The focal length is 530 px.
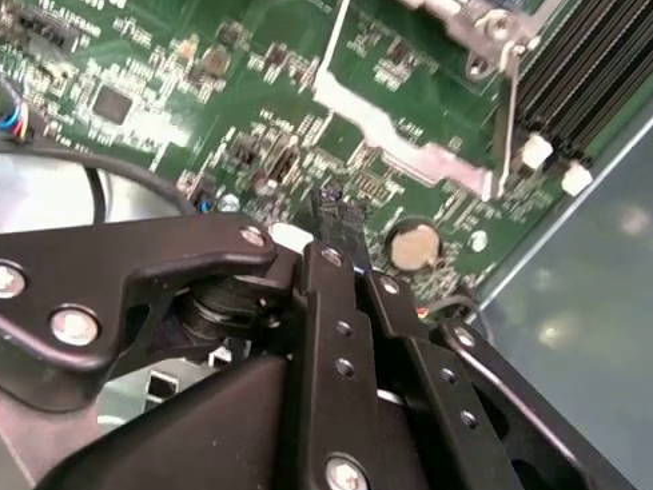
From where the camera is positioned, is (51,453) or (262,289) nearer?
(51,453)

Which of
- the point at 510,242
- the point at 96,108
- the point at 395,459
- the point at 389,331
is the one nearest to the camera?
the point at 395,459

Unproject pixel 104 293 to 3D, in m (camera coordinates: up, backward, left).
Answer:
(-0.007, -0.077, 0.033)

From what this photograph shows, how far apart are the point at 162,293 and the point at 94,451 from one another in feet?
0.127

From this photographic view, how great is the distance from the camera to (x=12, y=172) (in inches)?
7.54

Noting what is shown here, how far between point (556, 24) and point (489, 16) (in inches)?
1.03

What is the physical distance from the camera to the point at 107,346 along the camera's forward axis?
0.069 metres

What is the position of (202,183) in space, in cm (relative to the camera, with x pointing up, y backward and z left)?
(2.2, -19.0, 4.5)

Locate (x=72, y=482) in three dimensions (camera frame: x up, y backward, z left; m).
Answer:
(-0.025, -0.054, 0.027)

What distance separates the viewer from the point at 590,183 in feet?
0.676

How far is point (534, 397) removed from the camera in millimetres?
115

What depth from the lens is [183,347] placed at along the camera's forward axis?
0.108 metres

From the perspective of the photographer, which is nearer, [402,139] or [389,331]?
[389,331]

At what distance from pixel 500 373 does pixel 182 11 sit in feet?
0.452

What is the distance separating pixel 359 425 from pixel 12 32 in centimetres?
16.0

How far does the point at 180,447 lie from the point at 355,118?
0.472 feet

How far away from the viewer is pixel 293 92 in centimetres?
17.9

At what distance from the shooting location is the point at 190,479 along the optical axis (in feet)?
0.201

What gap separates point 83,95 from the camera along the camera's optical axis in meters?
0.169

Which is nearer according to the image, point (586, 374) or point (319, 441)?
point (319, 441)

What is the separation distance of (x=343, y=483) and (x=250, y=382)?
0.078 ft

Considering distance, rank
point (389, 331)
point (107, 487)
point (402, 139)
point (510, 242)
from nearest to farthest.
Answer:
1. point (107, 487)
2. point (389, 331)
3. point (402, 139)
4. point (510, 242)

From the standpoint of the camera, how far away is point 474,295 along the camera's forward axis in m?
0.231
